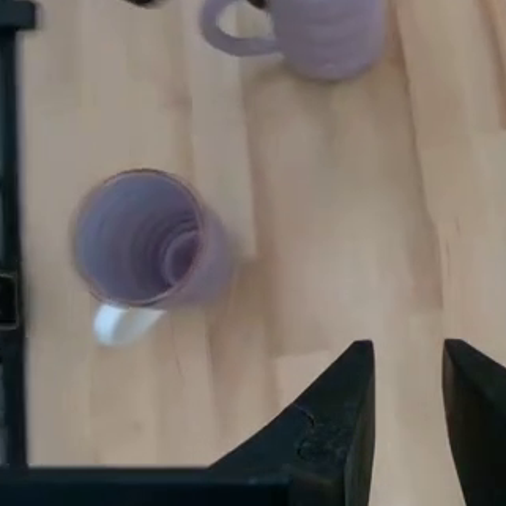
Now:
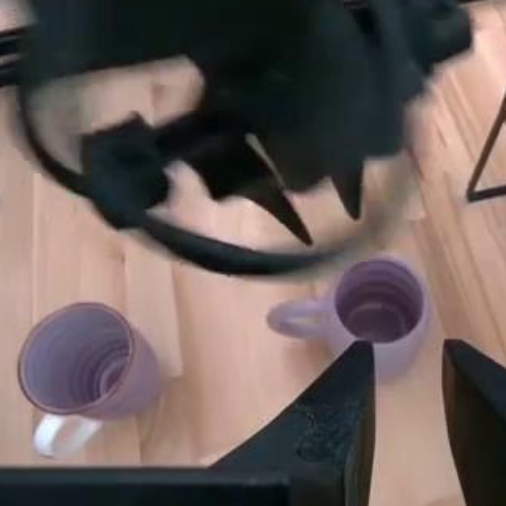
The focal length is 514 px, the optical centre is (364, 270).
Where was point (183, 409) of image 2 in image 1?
[257, 298]
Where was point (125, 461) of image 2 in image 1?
[192, 348]
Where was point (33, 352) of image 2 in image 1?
[86, 225]
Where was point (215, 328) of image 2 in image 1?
[296, 207]
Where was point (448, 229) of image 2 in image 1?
out of view
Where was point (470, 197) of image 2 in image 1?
out of view
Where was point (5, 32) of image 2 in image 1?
out of view
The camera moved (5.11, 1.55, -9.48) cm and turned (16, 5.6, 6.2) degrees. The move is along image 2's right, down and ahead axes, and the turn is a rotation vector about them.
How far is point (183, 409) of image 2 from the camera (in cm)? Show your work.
In image 1: (257, 298)
Lens distortion: small
Without the rotation = (257, 298) rotated by (-16, -5.6, -6.2) degrees = (207, 467)
Parallax in y = 467 - 409 = 58 px
Pixels from centre = 467 - 270 = 197 px
Depth = (focal length * move down - pixels from centre * move ahead) / parallax = (514 * 1.55 - 197 * (-9.48)) / 58 = (796.7 - (-1867.56)) / 58 = 2664.26 / 58 = 45.9 cm
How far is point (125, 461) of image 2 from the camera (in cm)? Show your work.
In image 1: (192, 348)
Lens distortion: small
Without the rotation = (192, 348) rotated by (-16, -5.6, -6.2) degrees = (133, 537)
Parallax in y = 537 - 461 = 76 px
Pixels from centre = 537 - 270 = 267 px
Depth = (focal length * move down - pixels from centre * move ahead) / parallax = (514 * 1.55 - 267 * (-9.48)) / 76 = (796.7 - (-2531.16)) / 76 = 3327.86 / 76 = 43.8 cm
